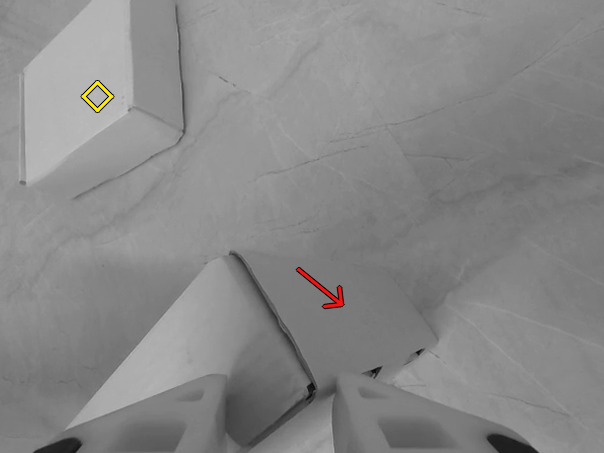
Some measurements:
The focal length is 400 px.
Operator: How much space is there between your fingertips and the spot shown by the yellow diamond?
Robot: About 24.1 cm from the spot shown by the yellow diamond.
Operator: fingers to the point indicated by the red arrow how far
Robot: The fingertips are 3.4 cm from the point indicated by the red arrow.
